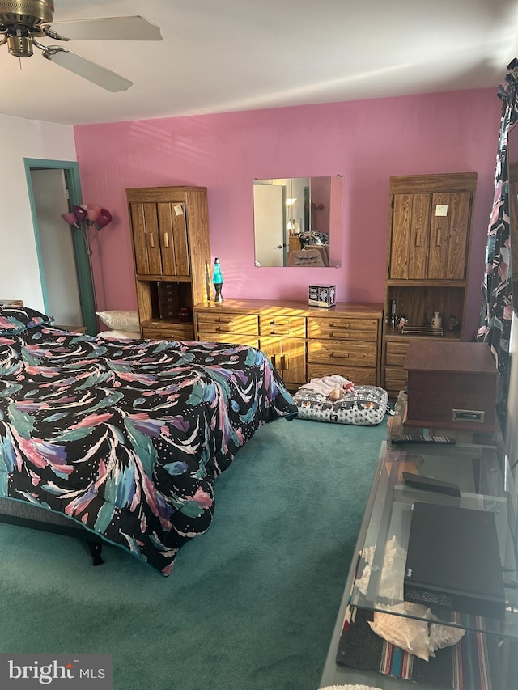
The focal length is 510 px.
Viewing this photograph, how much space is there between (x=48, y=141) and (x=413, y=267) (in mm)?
3620

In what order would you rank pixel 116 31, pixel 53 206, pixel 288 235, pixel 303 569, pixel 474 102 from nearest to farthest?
pixel 116 31 → pixel 303 569 → pixel 474 102 → pixel 288 235 → pixel 53 206

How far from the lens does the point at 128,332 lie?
17.5ft

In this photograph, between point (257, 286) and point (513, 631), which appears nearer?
point (513, 631)

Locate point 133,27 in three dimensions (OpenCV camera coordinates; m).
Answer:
(-0.47, -1.18, 1.92)

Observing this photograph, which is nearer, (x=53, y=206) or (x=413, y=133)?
(x=413, y=133)

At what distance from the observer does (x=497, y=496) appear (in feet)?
5.76

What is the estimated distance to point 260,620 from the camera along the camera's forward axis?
2.14m

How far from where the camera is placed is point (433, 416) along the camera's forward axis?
7.08 feet

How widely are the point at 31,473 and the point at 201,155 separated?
136 inches

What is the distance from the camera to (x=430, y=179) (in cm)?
384

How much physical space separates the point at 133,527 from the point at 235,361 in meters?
1.37

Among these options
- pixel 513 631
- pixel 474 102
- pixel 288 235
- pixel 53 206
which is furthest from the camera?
pixel 53 206

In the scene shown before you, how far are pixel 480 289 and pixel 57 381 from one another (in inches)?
131

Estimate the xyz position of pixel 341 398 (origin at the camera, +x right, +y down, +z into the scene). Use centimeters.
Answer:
(66, 42, 408)

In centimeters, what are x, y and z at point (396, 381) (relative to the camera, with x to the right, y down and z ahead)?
(114, 30, 425)

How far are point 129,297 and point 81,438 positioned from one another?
334cm

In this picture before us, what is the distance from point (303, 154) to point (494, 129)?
153 centimetres

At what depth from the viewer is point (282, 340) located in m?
4.52

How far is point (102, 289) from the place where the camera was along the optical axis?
5.59 metres

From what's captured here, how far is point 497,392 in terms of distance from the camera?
8.05 ft

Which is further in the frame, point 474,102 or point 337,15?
point 474,102

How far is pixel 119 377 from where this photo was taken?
122 inches
